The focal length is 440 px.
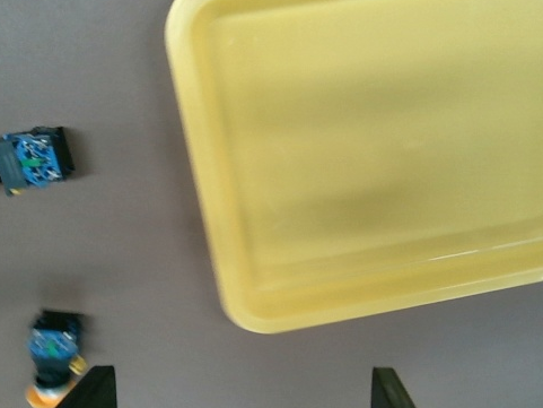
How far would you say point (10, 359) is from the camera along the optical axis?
0.36 metres

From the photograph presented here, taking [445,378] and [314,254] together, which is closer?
[314,254]

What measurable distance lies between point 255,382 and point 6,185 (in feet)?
0.88

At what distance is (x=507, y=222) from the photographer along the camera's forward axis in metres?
0.37

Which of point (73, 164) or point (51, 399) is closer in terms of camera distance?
point (73, 164)

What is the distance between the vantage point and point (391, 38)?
0.31 meters

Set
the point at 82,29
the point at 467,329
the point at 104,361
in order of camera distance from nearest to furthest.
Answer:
the point at 82,29, the point at 104,361, the point at 467,329

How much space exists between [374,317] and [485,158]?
166 mm

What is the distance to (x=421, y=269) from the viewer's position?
1.221 ft

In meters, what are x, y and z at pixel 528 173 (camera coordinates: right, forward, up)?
(0.214, 0.358, 0.025)

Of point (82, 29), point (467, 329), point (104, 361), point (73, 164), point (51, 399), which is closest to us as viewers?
point (82, 29)

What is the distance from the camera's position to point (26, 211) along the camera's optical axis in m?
0.32

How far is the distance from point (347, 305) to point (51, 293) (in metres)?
0.24

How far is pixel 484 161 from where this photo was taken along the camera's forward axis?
13.75 inches

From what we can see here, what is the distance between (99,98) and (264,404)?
0.31 metres

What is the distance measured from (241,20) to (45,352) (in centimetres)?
28.4

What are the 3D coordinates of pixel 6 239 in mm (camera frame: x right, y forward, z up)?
(-200, 328, -26)

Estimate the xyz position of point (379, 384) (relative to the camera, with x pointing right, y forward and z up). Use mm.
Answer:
(34, 133, -56)

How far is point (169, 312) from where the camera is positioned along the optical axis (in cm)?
36.7

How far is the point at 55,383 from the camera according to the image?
0.34 metres

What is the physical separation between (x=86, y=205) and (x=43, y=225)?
0.04 meters

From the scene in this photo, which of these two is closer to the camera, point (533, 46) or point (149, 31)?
point (149, 31)

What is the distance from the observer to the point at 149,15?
28.7cm
